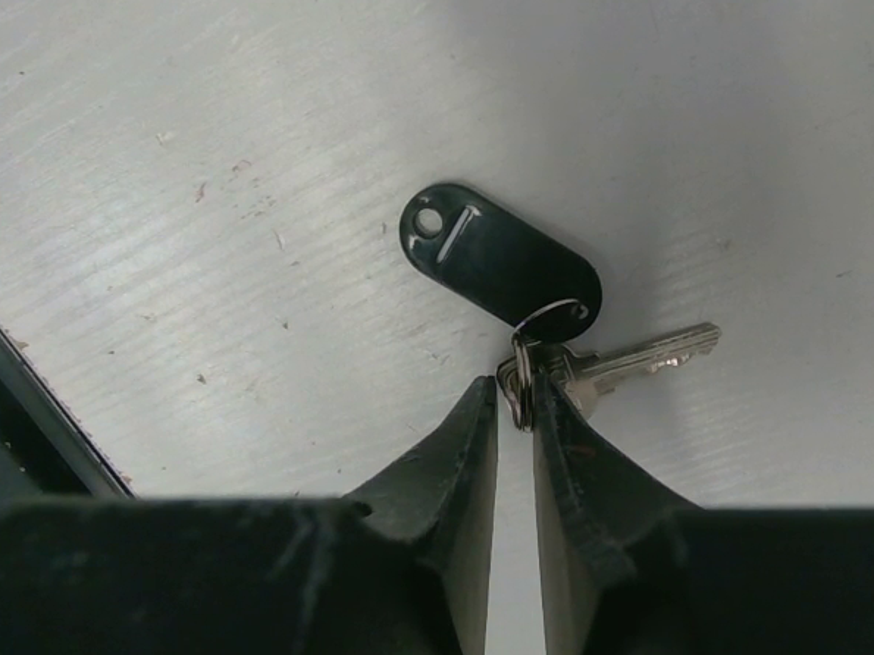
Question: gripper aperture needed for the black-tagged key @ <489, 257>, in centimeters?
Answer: 2.2

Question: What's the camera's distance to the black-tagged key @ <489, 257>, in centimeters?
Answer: 14.0

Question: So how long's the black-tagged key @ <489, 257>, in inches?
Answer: 1.9

